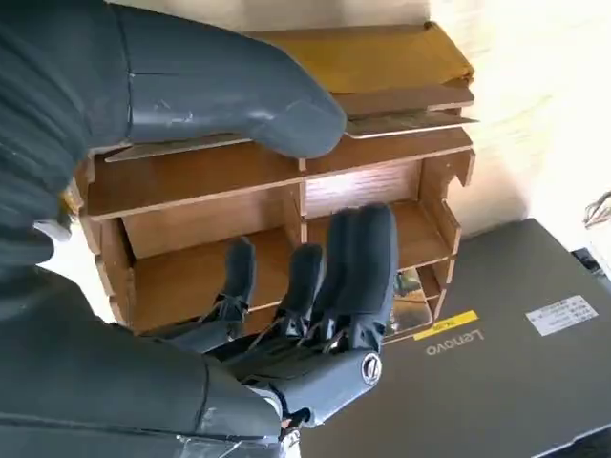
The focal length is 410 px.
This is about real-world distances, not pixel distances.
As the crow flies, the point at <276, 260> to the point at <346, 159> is 9.0 cm.
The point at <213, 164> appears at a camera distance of 22.1 cm.
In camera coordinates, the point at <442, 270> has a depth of 29.3 cm.
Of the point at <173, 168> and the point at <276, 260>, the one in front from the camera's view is the point at <173, 168>.
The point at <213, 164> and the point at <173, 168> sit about 2.0 cm from each other.
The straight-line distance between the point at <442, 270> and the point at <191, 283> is 17.3 cm.
